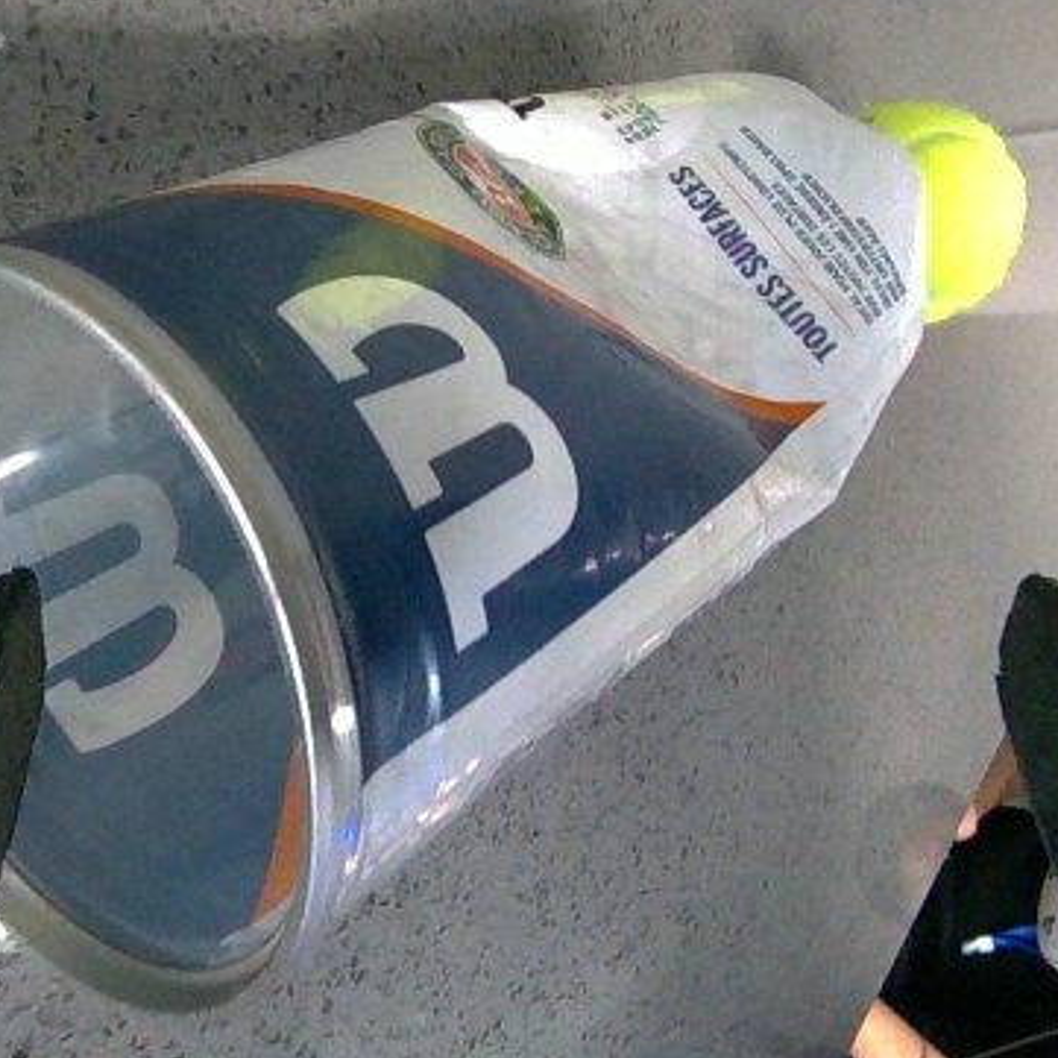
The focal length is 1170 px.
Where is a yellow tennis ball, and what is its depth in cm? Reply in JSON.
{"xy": [974, 183], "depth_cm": 33.3}
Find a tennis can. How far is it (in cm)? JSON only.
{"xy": [367, 435], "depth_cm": 10.5}
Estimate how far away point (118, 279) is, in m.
0.100
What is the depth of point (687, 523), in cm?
14.3
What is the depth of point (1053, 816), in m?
0.094
